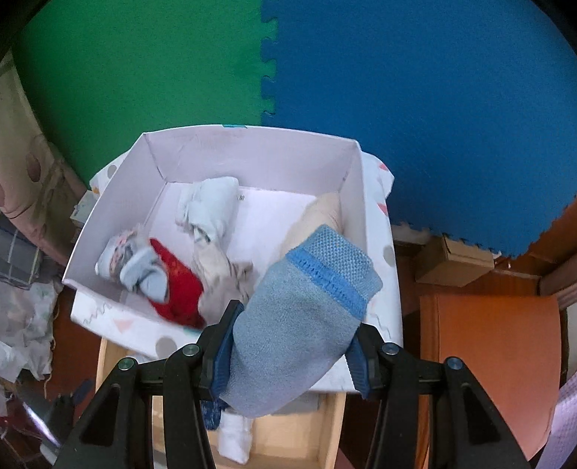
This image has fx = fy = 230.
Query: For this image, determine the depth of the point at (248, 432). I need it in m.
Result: 0.266
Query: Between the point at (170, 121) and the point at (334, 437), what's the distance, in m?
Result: 0.635
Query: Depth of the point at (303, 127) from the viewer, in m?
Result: 0.381
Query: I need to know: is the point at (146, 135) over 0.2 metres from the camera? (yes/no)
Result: Yes
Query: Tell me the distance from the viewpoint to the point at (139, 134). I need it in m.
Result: 0.408
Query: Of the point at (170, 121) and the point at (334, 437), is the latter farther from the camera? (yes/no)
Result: No
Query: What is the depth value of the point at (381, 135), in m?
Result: 0.365
